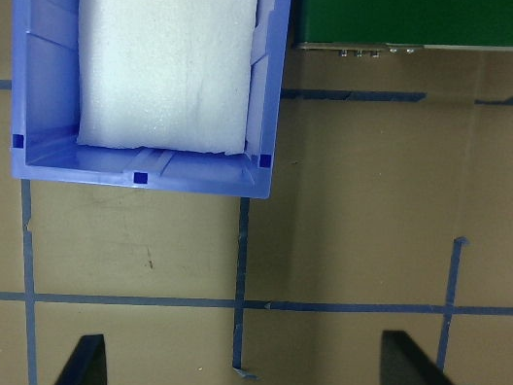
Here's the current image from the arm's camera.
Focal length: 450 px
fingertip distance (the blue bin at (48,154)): 28.2 cm
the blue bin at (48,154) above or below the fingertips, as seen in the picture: above
